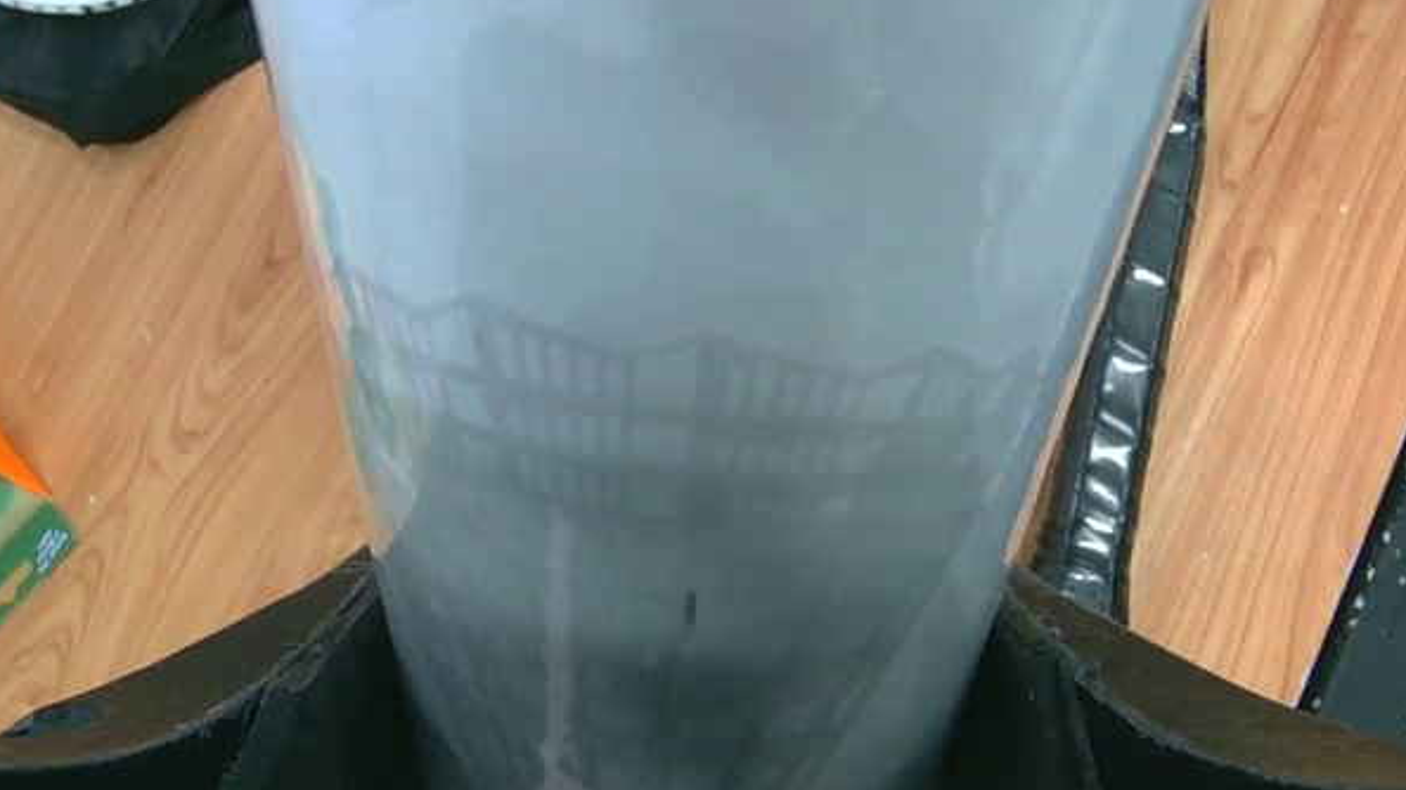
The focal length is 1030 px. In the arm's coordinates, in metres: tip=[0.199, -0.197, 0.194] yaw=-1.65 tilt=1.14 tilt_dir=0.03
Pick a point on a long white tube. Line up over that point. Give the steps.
Long white tube: pixel (716, 185)
Going straight down, the gripper lands at: (686, 527)
Error right in the image ≈ 0.024 m
Error up in the image ≈ 0.007 m
Image right, in the arm's axes = (cos(yaw), sin(yaw)) = (cos(-1.65), sin(-1.65)) = (-0.079, -0.997)
Image up, in the arm's axes = (-sin(yaw), cos(yaw)) = (0.997, -0.079)
Move = error right × image right + error up × image up = 0.024 × (-0.079, -0.997) + 0.007 × (0.997, -0.079) = (0.005, -0.024) m
Target = tip + move = (0.199, -0.197) + (0.005, -0.024) = (0.204, -0.221) m
Distance to move = √(0.005² + (-0.024)²) = 0.025 m
Lined up before moving (within 0.02 m)? 0.025 ≥ 0.02, so no
